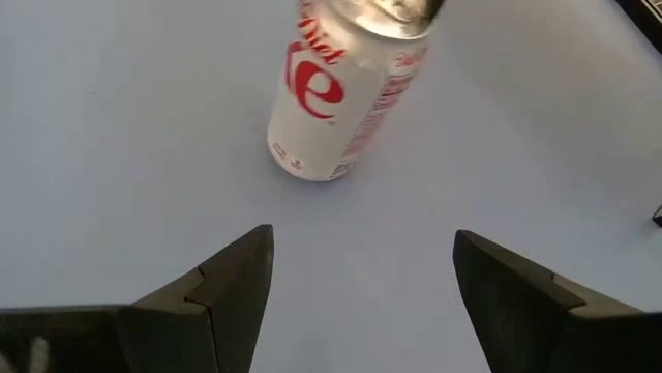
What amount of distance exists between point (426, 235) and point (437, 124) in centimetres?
10.4

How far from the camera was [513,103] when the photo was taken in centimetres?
32.3

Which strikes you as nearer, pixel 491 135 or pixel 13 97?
pixel 13 97

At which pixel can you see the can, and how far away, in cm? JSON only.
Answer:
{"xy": [341, 88], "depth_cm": 15.1}

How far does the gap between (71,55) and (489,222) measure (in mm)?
333

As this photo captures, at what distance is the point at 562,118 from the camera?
1.076 ft

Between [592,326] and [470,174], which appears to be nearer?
[592,326]

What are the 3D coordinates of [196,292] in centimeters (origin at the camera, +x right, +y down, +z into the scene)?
(-2.6, 1.9, 6.2)

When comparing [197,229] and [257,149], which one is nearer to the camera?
[197,229]

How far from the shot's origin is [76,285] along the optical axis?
0.583 feet

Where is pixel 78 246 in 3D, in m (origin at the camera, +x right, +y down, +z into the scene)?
(-0.145, 0.032, 0.186)

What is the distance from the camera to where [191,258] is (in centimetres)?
19.7

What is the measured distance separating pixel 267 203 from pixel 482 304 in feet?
0.525

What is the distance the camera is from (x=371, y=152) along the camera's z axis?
25.9 cm

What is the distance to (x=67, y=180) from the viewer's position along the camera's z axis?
200mm

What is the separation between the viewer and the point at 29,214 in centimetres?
18.8

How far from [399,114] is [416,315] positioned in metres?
0.161

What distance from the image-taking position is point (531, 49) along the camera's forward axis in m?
0.372
